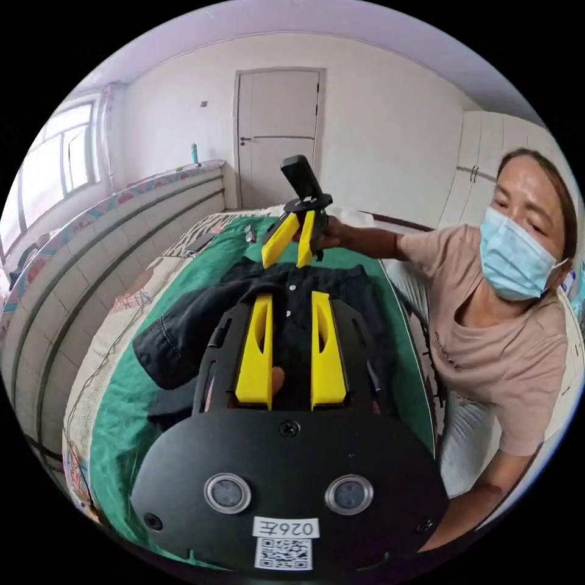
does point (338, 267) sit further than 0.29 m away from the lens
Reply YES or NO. YES
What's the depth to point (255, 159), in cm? 181.7 cm
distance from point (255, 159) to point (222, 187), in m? 0.625 m
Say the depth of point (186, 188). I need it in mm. 1352 mm
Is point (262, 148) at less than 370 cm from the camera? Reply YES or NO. YES
